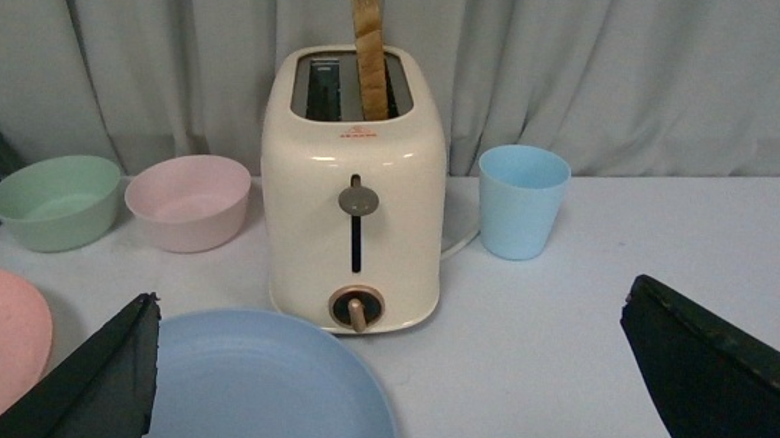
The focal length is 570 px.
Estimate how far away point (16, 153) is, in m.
0.617
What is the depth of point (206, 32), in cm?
51.7
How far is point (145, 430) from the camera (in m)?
0.092
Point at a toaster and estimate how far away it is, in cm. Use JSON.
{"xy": [308, 219], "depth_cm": 37.6}
